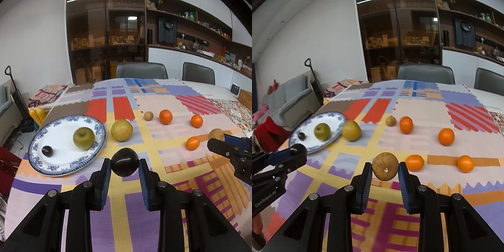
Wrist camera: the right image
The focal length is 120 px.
<question>In this picture, how far from the camera is the round brown fruit @ 385,169, in centimeters?</question>
<answer>That's 10.3 cm.</answer>
<question>Give an estimate of the distance between the round brown fruit @ 385,169 and the grey sofa @ 292,101. Answer in centimeters.</question>
<answer>The distance is about 195.5 cm.</answer>
<question>How far are pixel 355,128 and pixel 318,96 from each other, in centimeters?</question>
<answer>The distance is about 191.2 cm.</answer>
